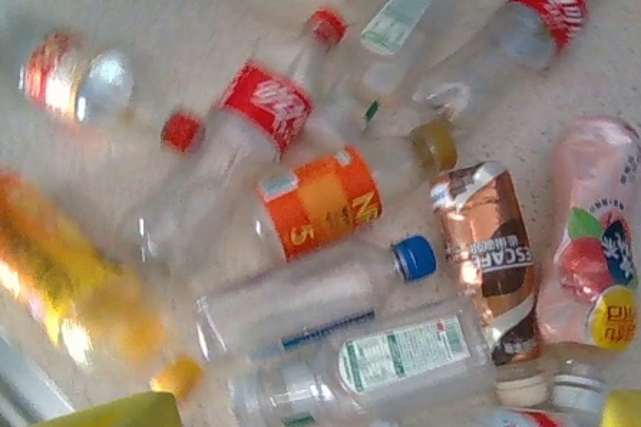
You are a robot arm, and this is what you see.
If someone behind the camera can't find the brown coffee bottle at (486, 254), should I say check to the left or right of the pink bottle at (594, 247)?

Left.

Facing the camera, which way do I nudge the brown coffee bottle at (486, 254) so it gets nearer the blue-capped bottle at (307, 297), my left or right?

Right.

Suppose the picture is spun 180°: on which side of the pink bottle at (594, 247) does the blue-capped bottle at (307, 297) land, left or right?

Right.

